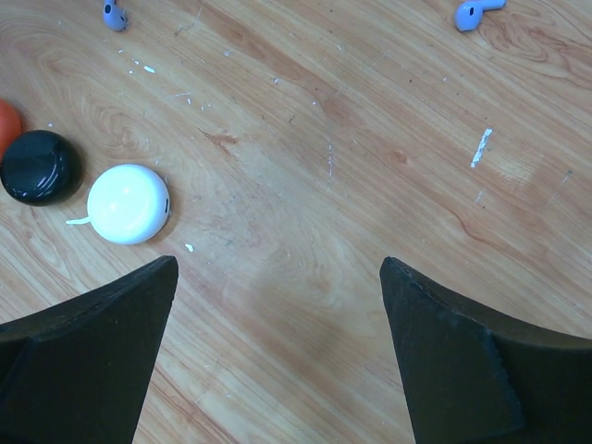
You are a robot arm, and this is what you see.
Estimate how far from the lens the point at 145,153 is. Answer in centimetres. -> 23.6 cm.
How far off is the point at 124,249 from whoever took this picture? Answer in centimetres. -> 22.9 cm.
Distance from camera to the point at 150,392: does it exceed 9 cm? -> Yes.
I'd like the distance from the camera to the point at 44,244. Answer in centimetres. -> 23.5 cm.
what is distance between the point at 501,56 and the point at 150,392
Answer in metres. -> 0.297 m.
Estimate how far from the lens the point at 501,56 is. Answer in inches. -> 8.6 in.
